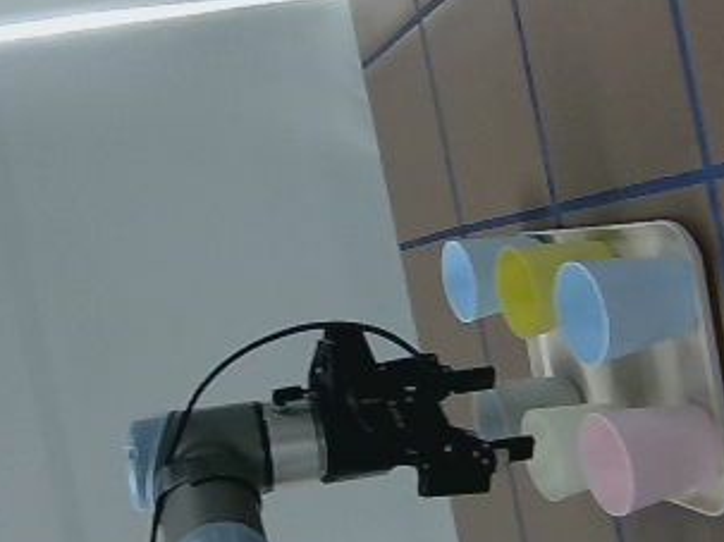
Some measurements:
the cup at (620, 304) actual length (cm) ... 9.7
